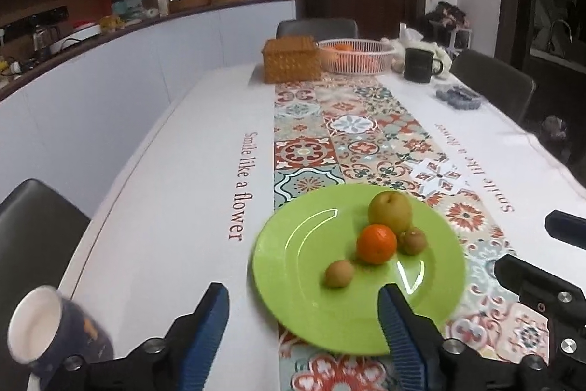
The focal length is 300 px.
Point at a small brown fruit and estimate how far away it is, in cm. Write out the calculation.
Location: (339, 274)
Endpoints: (324, 274), (354, 274)
Size in pixels = 354 - 324 = 30 px
Physical size: about 2.8 cm
Distance from the camera = focal length * physical size / size in pixels = 300 * 2.8 / 30 = 28.0 cm
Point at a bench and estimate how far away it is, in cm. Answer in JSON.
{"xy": [172, 194], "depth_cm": 41.7}
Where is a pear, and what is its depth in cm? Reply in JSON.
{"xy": [390, 212], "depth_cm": 29.5}
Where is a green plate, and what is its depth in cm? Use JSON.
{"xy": [302, 320], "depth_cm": 24.3}
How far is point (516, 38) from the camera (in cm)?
124.4
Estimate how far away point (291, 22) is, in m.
1.121
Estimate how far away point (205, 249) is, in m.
0.331
